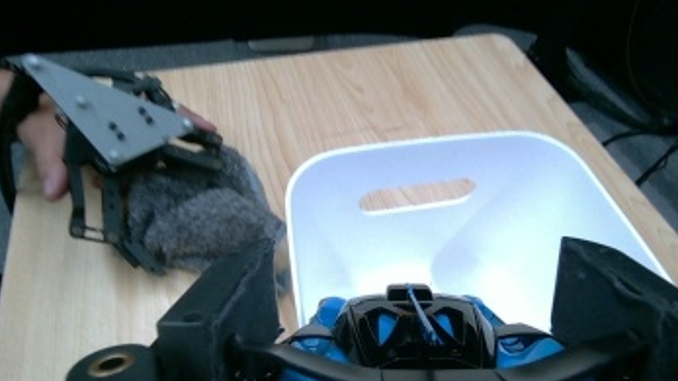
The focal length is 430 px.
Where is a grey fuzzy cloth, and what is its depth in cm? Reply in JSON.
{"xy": [198, 211], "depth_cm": 31.9}
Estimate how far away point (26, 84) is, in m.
0.311
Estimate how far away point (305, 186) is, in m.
0.242
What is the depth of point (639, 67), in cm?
145.7
